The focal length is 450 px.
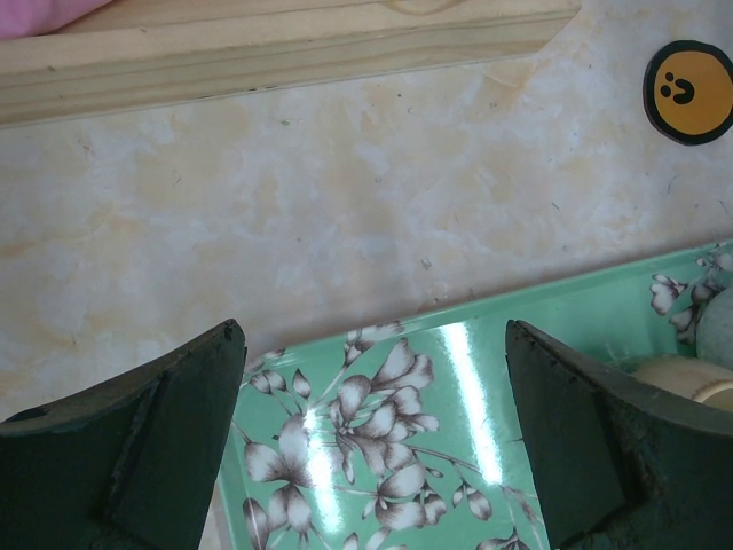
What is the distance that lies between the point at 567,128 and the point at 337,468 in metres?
0.280

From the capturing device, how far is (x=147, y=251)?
0.843 ft

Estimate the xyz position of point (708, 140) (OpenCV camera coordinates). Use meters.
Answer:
(0.262, -0.105, 0.344)

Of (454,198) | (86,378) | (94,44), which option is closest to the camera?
(94,44)

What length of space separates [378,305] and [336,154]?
0.327ft

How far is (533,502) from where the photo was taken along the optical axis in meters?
0.292

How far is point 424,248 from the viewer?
29.3 centimetres

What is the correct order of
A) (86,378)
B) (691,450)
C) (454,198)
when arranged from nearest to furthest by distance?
(691,450), (86,378), (454,198)

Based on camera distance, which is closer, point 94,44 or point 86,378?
point 94,44

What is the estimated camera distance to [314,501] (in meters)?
0.264

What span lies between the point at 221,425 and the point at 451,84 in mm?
266

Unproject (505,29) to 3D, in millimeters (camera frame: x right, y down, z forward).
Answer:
(81, -150, 271)

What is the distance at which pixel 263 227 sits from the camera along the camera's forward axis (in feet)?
0.892

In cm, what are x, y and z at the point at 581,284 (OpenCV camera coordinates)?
(14.4, 0.6, 30.7)

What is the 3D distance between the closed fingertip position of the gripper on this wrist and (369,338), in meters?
0.125

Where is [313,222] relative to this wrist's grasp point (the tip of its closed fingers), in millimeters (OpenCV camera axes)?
(-38, -52, 129)

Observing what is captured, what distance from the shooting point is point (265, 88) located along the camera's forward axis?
276mm

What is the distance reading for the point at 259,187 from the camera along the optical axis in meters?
0.273

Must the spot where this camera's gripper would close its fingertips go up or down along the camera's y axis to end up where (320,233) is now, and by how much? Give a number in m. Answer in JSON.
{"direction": "up", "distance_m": 0.046}

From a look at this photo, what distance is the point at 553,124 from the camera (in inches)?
12.54

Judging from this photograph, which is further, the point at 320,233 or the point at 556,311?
the point at 556,311

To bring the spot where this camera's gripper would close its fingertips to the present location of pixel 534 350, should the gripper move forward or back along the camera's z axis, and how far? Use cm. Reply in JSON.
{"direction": "back", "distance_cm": 2.8}

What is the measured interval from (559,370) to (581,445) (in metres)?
0.017

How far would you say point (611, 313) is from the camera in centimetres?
31.4

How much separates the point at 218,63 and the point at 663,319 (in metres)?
0.339

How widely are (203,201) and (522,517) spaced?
0.934 ft

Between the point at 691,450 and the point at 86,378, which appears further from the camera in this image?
the point at 86,378
